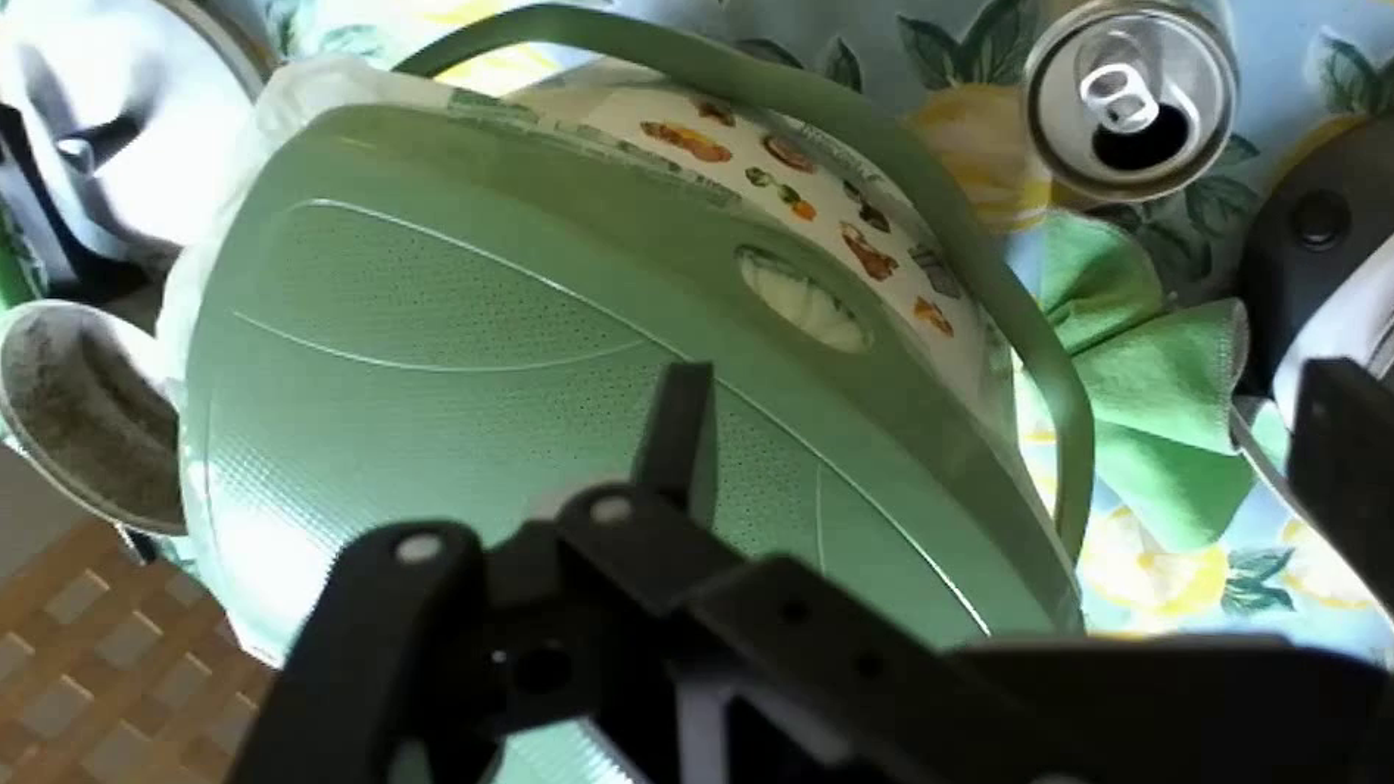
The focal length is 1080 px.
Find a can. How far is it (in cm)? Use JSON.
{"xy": [1131, 77], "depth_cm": 27.0}
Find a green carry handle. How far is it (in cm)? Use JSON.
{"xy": [699, 62], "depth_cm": 37.7}
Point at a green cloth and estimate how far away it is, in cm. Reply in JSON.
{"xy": [1157, 356], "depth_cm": 42.7}
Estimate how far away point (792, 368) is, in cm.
27.5
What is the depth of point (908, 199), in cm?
37.6
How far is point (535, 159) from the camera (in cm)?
28.6
